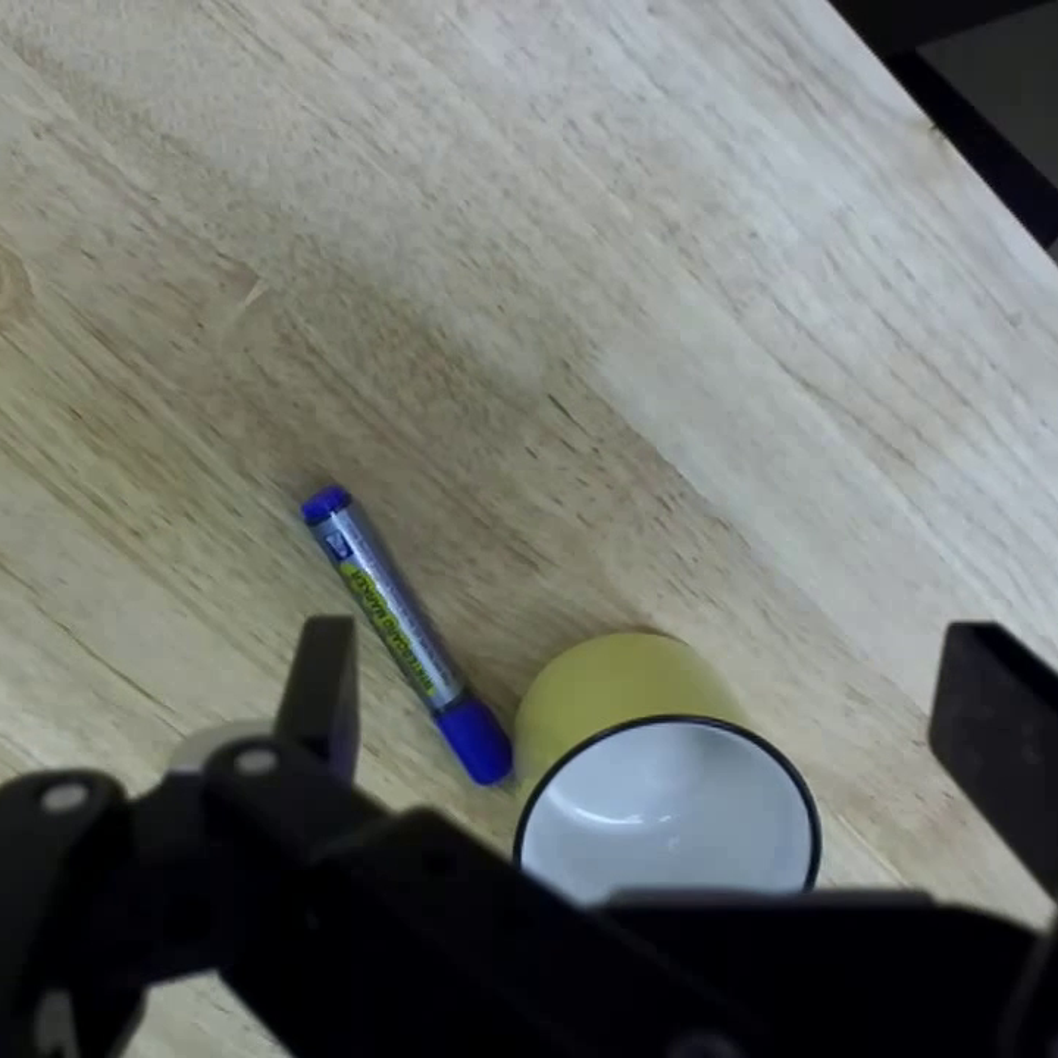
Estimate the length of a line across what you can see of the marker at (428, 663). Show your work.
Actual span ≈ 12.8 cm
Edges: (318, 492), (501, 778)
Apparent span = √((501 - 318)² + (778 - 492)²) = 340 px
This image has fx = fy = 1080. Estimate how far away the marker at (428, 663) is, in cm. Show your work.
Distance = focal length × actual span / apparent span = 1080 × 12.8 / 340 = 40.7 cm
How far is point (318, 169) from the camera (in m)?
0.36
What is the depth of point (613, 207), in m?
0.36
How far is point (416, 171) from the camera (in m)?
0.36
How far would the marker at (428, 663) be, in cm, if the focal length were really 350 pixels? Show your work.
Distance = focal length × actual span / apparent span = 350 × 12.8 / 340 = 13.2 cm
